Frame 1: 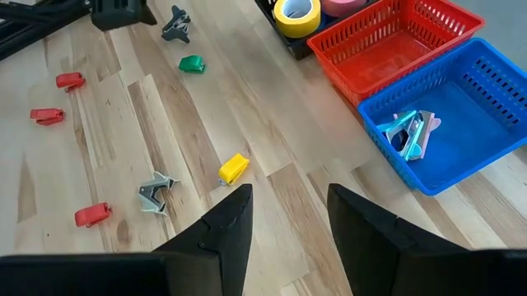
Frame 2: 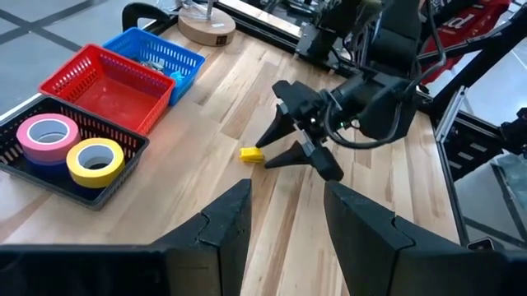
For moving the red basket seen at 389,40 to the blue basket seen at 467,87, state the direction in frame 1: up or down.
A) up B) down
B) down
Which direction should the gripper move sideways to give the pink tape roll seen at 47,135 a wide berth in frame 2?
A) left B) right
B) right
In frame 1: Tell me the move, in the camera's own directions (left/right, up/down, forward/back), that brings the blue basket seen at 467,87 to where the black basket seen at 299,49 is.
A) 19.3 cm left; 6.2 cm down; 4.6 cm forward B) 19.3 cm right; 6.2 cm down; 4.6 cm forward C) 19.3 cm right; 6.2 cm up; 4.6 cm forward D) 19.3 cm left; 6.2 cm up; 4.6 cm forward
D) 19.3 cm left; 6.2 cm up; 4.6 cm forward
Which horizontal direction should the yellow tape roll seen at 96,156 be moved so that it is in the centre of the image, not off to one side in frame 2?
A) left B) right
B) right
